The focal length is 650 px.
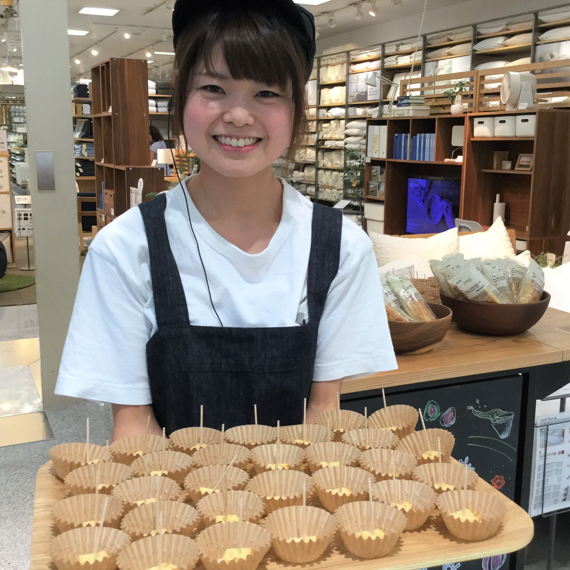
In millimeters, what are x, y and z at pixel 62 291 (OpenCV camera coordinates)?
(-1257, 35, 3672)

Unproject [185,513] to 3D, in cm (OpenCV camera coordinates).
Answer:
(-12, 28, 81)

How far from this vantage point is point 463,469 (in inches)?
36.0

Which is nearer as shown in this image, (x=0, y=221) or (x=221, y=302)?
(x=221, y=302)

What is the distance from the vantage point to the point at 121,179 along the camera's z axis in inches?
245

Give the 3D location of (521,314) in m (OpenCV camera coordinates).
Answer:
(0.80, 0.10, 2.20)

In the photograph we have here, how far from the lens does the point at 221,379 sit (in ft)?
3.85

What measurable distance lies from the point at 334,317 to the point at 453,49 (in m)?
7.69

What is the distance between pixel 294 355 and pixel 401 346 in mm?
943

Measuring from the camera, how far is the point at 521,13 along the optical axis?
23.2 ft

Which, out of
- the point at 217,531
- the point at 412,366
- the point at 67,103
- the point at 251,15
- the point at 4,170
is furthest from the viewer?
the point at 4,170

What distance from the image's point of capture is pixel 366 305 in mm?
1278

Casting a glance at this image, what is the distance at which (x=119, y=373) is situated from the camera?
1163 millimetres

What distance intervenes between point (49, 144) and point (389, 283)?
214cm

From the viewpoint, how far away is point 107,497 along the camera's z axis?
819 mm

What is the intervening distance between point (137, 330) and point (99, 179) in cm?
673

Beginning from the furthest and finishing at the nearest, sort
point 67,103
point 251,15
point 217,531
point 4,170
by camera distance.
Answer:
point 4,170 > point 67,103 > point 251,15 > point 217,531

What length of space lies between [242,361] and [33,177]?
2.73 m

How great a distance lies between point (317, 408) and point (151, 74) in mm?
14177

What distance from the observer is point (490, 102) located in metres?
7.23

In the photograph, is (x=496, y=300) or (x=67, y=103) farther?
(x=67, y=103)

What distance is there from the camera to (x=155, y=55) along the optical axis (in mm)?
13766

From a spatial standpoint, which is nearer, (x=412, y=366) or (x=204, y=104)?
(x=204, y=104)
